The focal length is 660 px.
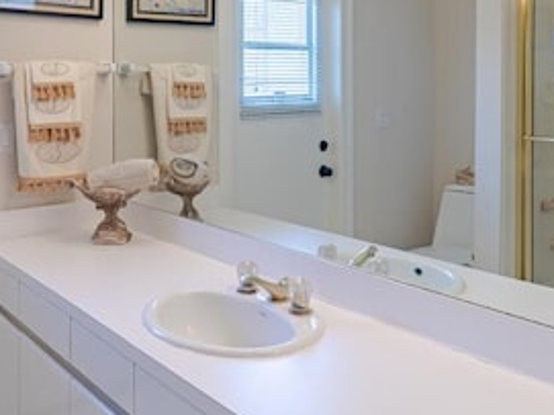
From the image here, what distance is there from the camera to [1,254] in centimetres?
222

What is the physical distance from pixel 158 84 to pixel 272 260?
0.96 meters

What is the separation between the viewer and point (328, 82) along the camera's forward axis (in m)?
1.99

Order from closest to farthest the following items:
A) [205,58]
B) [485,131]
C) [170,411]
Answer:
[170,411]
[485,131]
[205,58]

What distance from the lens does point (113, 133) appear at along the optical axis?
2666 millimetres

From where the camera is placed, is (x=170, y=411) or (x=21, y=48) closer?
(x=170, y=411)

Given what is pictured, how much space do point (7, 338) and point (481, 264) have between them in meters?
1.51

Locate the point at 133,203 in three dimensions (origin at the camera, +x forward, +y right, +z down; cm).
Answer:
(261, -57, -2)

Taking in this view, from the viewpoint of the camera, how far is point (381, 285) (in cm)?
160

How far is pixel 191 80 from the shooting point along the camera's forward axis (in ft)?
7.96

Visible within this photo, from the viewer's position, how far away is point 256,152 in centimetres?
223

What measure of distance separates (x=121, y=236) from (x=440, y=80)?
130 centimetres

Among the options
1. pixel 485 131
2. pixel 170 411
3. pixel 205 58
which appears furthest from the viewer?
pixel 205 58

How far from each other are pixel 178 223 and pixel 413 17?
1134 millimetres

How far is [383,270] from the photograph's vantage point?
1681mm

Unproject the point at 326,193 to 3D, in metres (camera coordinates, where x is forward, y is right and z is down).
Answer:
(1.97, 0.14, -0.05)

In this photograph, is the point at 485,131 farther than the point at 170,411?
Yes

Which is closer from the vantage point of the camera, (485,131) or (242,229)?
(485,131)

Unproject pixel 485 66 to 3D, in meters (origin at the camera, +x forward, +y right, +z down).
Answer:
(1.55, 0.48, -0.33)

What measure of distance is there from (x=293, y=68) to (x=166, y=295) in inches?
33.0

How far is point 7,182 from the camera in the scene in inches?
95.7

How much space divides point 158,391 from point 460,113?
94 cm

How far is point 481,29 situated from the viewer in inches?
60.8
